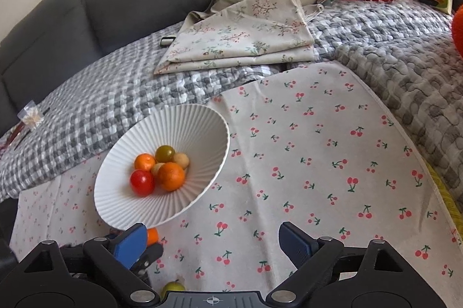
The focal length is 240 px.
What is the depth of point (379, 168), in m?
0.22
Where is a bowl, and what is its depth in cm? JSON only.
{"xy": [194, 197], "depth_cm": 25.8}
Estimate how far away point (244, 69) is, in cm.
38.3
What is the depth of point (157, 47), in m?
0.61
